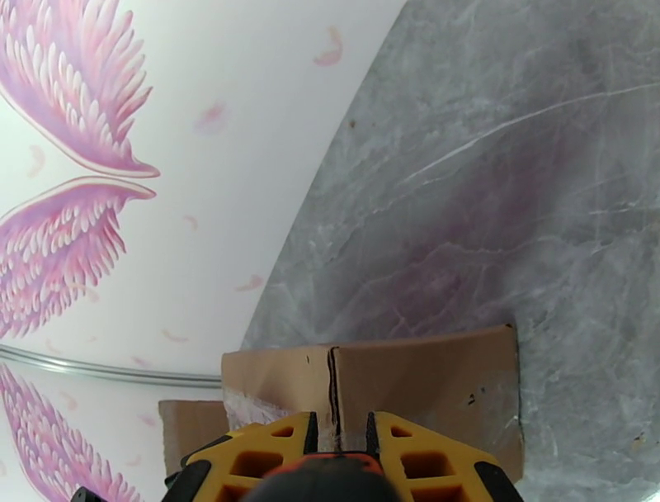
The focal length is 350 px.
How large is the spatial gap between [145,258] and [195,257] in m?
0.11

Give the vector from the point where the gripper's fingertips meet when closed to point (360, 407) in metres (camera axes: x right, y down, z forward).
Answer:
(0.006, 0.014, 0.043)

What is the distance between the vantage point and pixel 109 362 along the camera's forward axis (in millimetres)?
763

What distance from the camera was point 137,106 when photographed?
42.1 cm

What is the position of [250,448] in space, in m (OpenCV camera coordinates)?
(-0.020, 0.044, 0.067)

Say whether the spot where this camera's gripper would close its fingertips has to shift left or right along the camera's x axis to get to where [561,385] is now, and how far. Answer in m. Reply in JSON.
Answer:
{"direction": "right", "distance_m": 0.158}

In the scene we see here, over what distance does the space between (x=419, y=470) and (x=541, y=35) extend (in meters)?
0.34

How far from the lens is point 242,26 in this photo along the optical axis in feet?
1.30

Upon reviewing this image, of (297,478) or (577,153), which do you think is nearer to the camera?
(297,478)

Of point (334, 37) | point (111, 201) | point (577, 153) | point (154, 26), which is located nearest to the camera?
point (577, 153)

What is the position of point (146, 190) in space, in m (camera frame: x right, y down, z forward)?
(-0.328, -0.104, 0.517)

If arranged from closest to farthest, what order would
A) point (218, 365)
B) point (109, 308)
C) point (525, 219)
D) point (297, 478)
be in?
point (297, 478)
point (525, 219)
point (109, 308)
point (218, 365)

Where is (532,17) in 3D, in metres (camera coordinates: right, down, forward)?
(0.189, -0.229, 0.235)

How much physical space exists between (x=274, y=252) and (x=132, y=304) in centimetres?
35.1

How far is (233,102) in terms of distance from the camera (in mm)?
472

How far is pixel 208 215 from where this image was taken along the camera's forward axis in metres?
0.59

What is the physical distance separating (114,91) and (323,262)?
428mm

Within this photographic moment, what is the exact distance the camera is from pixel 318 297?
20.86 inches

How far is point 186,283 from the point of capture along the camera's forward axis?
674mm

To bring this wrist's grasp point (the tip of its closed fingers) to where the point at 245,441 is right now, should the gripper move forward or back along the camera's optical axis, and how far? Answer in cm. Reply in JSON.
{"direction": "back", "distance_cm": 2.0}

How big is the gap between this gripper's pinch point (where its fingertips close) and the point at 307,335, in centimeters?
46.6

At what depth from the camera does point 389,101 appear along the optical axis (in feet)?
1.42

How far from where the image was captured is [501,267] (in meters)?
0.27

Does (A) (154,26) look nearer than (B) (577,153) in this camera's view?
No

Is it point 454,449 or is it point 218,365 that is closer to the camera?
point 454,449

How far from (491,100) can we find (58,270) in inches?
31.61

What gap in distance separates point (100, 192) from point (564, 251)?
0.65m
